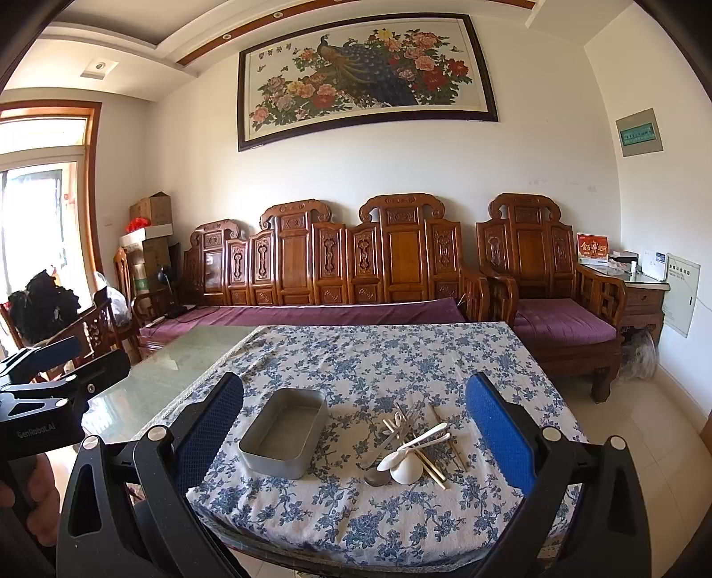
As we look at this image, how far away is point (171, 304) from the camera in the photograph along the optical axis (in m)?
1.801

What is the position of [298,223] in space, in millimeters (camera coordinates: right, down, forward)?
(-368, -503, 1734)

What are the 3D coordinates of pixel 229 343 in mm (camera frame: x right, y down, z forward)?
(-476, 165, 964)

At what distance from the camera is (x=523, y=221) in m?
1.416

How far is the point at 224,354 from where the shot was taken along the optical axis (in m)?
0.884

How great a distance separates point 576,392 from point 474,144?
159.7cm

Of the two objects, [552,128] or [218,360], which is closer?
[218,360]

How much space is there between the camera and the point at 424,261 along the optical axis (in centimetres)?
157.9

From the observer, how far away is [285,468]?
38.2 cm

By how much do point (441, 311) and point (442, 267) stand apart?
31.5cm

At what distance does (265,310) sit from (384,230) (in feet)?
2.934

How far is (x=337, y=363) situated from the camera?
782mm

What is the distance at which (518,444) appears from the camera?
6.7 cm

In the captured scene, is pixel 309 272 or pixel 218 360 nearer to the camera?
pixel 218 360

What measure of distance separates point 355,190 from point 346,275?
553 millimetres

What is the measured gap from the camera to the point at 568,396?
1.077 meters

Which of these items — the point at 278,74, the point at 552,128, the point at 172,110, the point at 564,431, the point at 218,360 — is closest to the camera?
the point at 564,431
